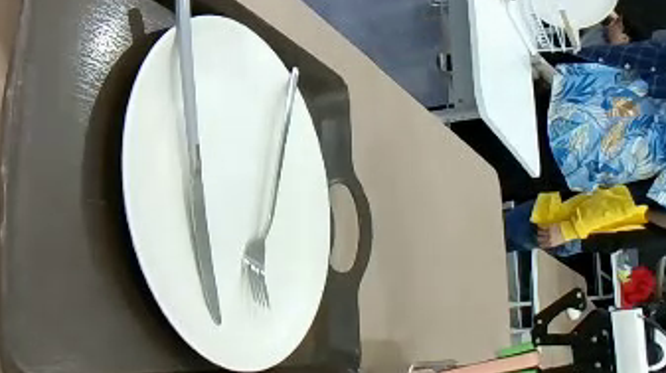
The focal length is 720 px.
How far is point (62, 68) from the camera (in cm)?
37.4
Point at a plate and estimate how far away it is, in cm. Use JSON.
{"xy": [242, 77], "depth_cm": 52.5}
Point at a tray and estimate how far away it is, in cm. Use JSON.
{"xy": [87, 344], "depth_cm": 37.4}
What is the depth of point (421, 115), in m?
0.964
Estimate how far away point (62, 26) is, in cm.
37.6
